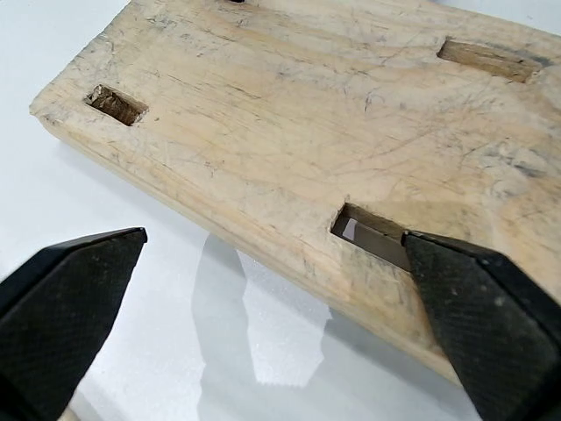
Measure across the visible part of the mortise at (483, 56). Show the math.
True span ≈ 3.9 cm
Edges: (444, 44), (533, 73)
Span in pixels = sqrt((533 - 444)^2 + (73 - 44)^2) = 94 px
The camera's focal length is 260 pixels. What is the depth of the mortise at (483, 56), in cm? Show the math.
Depth = focal length * true span / span in pixels = 260 * 3.9 / 94 = 10.8 cm
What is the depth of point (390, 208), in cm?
9.7
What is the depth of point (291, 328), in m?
0.111
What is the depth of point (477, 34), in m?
0.116
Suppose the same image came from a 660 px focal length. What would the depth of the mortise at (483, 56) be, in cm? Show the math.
Depth = focal length * true span / span in pixels = 660 * 3.9 / 94 = 27.4 cm
